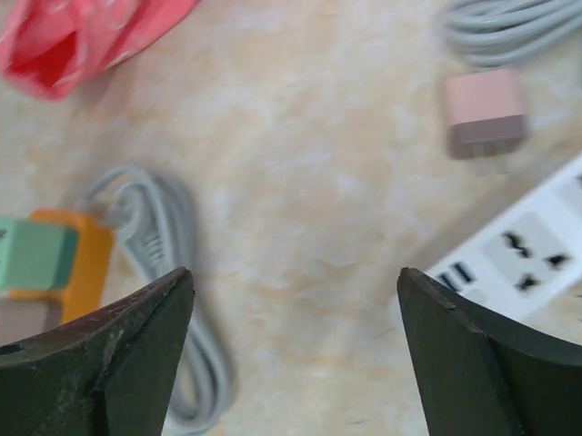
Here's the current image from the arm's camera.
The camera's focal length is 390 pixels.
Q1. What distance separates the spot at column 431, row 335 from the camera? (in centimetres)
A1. 11.1 centimetres

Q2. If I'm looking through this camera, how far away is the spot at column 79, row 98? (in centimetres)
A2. 33.0 centimetres

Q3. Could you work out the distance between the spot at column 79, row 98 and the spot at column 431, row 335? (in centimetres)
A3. 33.4 centimetres

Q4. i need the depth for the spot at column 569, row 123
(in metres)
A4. 0.233 metres

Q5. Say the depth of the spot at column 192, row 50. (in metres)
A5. 0.311 metres

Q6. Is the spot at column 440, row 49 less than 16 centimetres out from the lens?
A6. no

